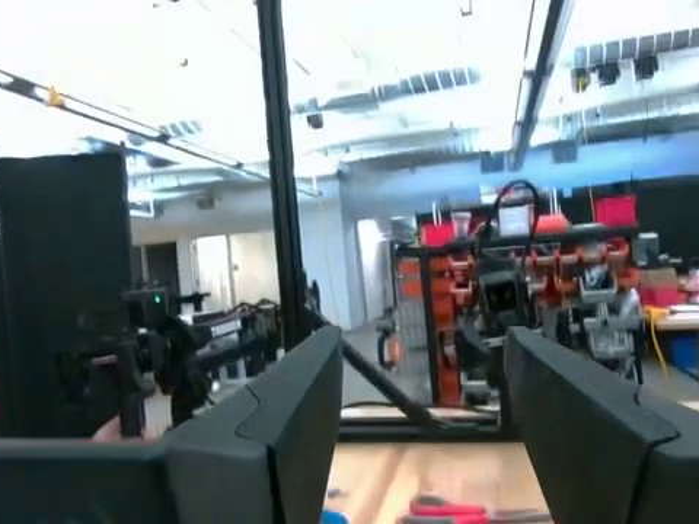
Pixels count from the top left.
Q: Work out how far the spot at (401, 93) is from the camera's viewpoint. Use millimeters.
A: 4440 millimeters
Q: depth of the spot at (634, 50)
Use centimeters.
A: 376.9 centimeters
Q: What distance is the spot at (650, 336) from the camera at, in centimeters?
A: 202.6 centimeters
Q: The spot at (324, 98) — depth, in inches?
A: 180.1 inches
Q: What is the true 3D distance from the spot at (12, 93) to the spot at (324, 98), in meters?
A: 2.609 meters
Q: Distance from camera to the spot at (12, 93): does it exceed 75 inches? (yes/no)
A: yes
